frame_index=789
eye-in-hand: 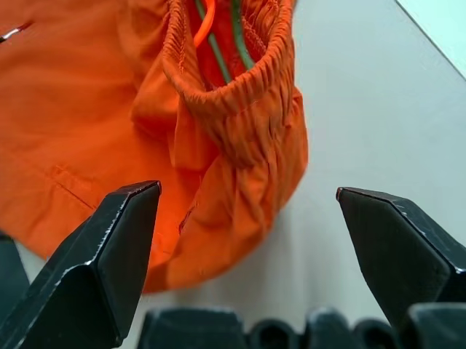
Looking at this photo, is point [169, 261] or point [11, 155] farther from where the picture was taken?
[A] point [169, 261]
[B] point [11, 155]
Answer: B
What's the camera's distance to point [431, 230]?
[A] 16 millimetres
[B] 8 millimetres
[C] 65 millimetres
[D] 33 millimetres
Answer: C
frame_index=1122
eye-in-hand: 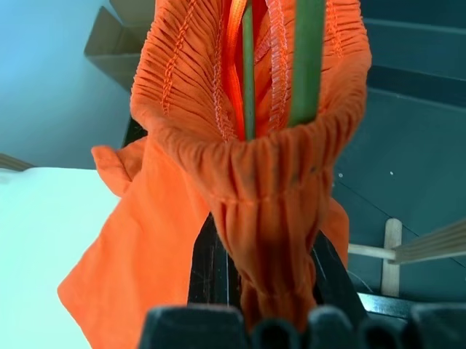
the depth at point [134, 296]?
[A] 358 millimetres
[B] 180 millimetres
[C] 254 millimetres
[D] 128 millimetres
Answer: B
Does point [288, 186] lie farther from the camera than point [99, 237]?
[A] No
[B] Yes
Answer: A
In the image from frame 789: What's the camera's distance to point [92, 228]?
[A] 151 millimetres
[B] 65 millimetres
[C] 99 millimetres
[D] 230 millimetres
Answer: B
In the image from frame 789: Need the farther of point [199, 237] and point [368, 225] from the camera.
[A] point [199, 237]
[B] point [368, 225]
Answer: A
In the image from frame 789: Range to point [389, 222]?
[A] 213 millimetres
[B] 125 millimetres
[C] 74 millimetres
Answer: C
